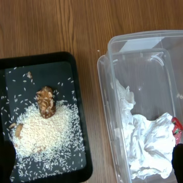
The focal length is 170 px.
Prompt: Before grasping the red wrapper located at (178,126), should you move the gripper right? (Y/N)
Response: Y

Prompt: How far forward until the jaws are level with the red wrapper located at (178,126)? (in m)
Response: 0.221 metres.

